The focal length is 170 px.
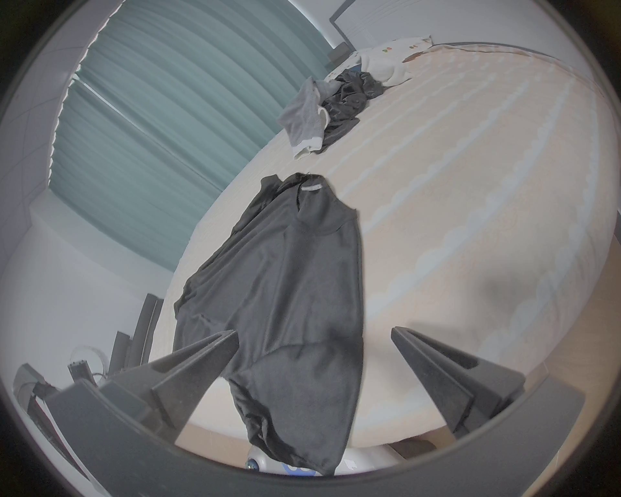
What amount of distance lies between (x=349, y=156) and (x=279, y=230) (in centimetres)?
17.9

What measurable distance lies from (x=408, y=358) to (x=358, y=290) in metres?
0.07

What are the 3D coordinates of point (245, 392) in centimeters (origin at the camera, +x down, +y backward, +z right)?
(17.2, -15.6, -7.7)

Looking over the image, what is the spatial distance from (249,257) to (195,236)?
3.588ft

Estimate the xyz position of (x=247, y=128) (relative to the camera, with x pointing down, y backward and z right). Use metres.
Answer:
(-1.071, -1.251, -0.561)

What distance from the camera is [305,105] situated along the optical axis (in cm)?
34.5

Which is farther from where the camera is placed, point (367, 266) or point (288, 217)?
point (288, 217)

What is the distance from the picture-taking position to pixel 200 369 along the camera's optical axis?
5.4 centimetres

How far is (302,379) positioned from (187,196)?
2031mm

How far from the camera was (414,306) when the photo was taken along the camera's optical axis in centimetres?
10.8

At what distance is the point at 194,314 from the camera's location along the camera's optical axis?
0.37 metres

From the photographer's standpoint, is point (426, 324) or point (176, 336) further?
point (176, 336)

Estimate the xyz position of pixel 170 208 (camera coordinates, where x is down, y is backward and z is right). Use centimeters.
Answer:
(-45.9, -154.5, -158.5)

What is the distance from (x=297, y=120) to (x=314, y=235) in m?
0.37

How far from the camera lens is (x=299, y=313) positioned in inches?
6.65

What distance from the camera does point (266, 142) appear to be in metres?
1.38

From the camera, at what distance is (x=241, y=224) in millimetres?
362

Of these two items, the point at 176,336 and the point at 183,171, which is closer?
the point at 176,336

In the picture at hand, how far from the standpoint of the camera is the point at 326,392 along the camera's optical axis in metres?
0.11

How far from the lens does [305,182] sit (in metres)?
0.29

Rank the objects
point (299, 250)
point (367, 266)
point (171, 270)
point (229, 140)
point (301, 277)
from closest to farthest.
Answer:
point (367, 266), point (301, 277), point (299, 250), point (229, 140), point (171, 270)

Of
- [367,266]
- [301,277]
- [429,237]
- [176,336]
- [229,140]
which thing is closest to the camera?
[429,237]

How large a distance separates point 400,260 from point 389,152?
0.17m
